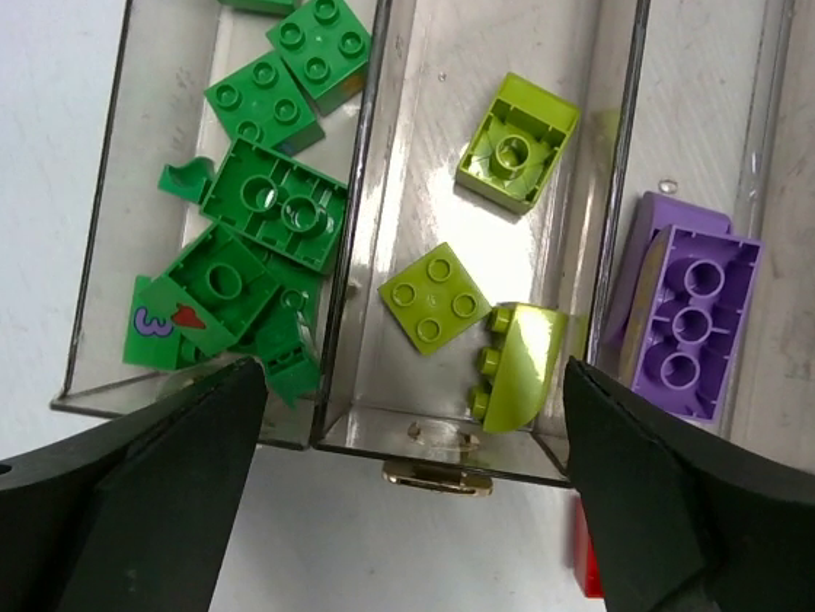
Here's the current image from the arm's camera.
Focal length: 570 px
If the lime brick @ 434,300 were shoved sideways into the purple lego @ 696,274, which side of the lime brick @ 434,300 would take the hit, left or right, as the camera sees it?
right
To put the lime brick @ 434,300 on the opposite side of the purple lego @ 696,274 in the camera's view, should it be moved right or left?
right
